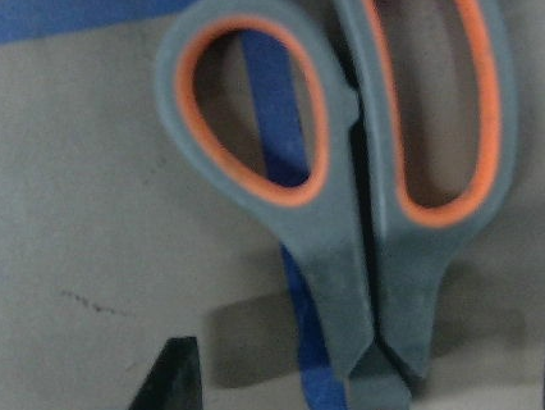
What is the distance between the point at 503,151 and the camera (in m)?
0.131

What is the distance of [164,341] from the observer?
0.479 feet

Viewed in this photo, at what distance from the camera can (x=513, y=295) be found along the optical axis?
0.458ft

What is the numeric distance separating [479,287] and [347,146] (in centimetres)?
4.8

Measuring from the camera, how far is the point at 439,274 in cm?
13.5

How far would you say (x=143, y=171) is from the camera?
0.462 feet

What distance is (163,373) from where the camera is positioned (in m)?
0.121

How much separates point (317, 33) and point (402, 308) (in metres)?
0.065

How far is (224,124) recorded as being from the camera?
13.8cm

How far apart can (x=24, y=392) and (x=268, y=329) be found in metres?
0.060

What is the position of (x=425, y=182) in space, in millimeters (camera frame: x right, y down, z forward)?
(36, -5, 138)

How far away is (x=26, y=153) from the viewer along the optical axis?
0.464 feet

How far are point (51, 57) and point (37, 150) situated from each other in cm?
2.2

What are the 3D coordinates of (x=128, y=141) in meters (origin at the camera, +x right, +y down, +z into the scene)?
(-0.033, -0.015, 0.140)

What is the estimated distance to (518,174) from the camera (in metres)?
0.136

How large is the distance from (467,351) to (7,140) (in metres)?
0.120

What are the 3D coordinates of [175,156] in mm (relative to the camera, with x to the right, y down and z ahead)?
(-22, -11, 140)
